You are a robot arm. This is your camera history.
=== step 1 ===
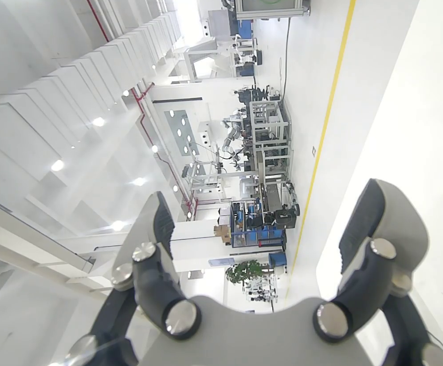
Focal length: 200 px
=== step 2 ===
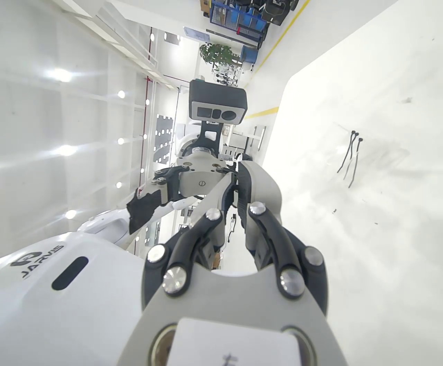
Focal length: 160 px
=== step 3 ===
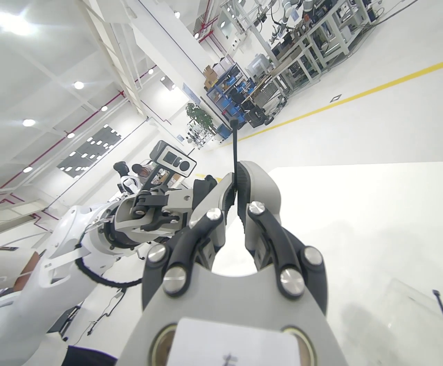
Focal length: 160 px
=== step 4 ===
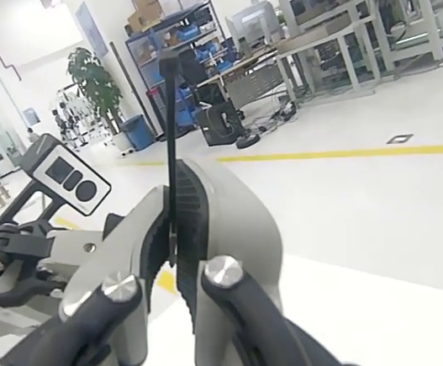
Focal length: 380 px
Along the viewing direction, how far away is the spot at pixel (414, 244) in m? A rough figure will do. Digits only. 1.6
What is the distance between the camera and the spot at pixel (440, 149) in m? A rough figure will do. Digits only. 2.2
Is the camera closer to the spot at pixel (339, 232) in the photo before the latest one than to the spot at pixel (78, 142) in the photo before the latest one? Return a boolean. true
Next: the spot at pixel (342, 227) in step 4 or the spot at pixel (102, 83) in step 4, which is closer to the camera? spot at pixel (342, 227) in step 4
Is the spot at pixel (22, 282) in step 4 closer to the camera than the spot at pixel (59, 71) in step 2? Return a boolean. true
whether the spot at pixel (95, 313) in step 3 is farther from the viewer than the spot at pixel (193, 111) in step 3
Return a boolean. false
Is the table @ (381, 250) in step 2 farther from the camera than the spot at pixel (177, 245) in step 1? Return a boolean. false
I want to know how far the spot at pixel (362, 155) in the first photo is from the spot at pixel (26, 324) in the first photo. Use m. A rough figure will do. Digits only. 8.1
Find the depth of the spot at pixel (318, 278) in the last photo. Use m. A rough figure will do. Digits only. 0.6
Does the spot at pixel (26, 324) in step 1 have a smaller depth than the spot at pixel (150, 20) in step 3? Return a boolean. false
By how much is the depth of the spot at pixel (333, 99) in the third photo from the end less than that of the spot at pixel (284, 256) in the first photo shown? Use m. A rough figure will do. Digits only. 5.4
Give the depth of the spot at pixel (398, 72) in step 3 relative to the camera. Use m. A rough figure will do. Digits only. 1.6
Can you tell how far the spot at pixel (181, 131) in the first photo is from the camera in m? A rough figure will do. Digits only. 10.4
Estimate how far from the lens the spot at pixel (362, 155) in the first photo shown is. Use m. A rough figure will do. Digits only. 0.4
